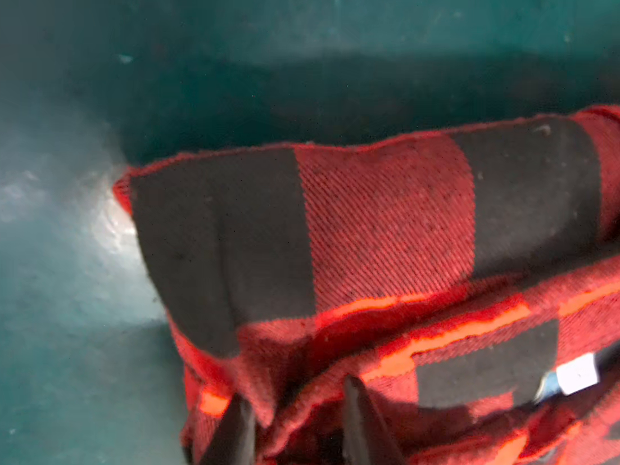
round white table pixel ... not in view
camera range to the white neck label (mm) ... 124
